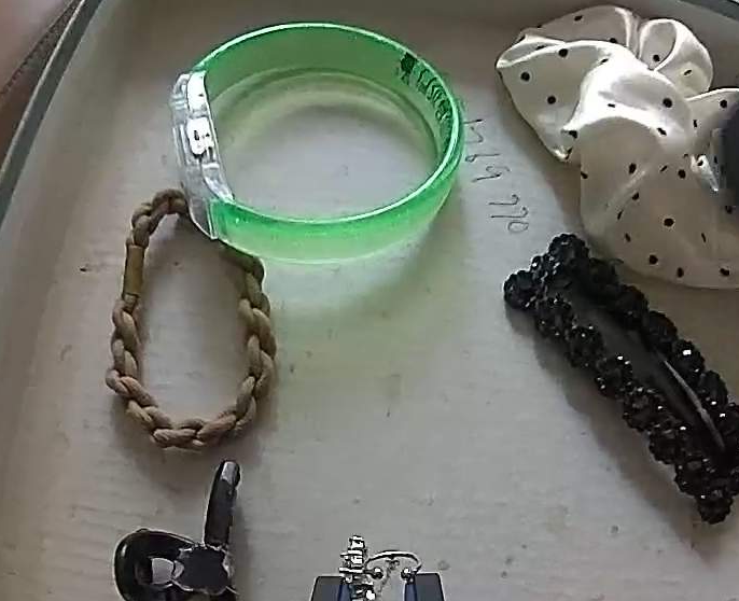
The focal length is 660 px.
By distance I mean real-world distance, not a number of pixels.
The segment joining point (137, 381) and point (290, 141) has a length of eight centimetres.
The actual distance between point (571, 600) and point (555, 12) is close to seventeen centimetres.
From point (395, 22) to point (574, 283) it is ten centimetres.
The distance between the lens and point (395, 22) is twenty centimetres.
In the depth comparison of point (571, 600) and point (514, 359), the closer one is point (571, 600).
